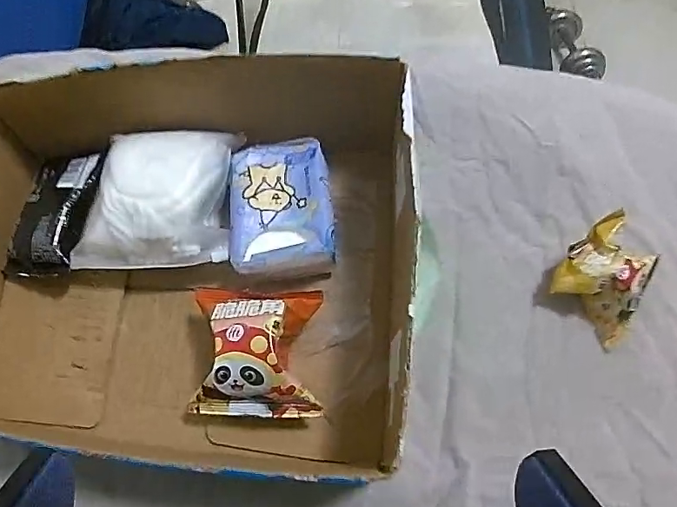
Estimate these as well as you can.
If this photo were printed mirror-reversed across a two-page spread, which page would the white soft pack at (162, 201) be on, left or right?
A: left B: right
B
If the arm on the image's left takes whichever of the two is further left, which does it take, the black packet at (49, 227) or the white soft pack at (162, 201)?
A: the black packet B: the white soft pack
A
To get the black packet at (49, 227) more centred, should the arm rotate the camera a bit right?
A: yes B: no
B
